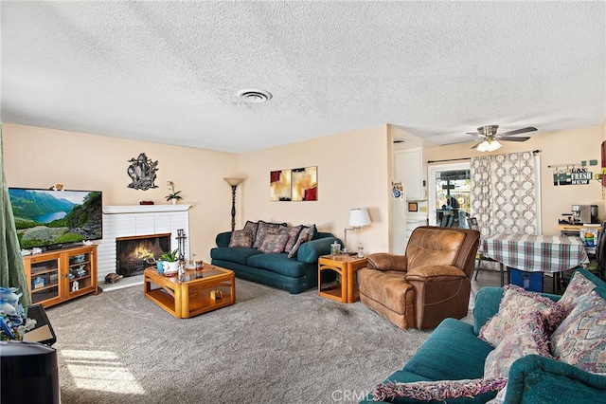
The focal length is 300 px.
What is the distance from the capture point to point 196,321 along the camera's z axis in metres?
3.08

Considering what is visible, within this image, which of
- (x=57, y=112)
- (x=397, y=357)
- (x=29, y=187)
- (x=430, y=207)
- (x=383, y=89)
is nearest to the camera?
(x=397, y=357)

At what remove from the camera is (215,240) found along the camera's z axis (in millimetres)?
5965

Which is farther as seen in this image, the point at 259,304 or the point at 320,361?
the point at 259,304

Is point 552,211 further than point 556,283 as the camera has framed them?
Yes

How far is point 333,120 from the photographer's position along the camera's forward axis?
12.8 feet

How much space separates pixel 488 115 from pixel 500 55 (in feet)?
5.59

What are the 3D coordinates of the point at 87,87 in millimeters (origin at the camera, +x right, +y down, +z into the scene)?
(-1955, -1035, 2688)

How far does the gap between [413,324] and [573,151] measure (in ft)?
13.0

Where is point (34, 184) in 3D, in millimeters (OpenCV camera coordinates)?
(-3714, -242, 4098)

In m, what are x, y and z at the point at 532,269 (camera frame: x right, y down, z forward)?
(2.54, 0.75, 3.28)

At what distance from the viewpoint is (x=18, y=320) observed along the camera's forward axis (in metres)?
1.02

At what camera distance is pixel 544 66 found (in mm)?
2348

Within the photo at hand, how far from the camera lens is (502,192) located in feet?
16.5

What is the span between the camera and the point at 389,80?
258 centimetres

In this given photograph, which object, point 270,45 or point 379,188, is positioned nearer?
point 270,45

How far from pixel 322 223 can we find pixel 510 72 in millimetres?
3175

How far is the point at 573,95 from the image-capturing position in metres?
2.98

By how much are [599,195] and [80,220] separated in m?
7.41

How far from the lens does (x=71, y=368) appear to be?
2.22 meters

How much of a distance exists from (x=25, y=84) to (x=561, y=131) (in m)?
6.71

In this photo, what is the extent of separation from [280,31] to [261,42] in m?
0.17

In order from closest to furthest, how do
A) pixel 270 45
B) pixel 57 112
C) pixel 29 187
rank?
1. pixel 270 45
2. pixel 57 112
3. pixel 29 187
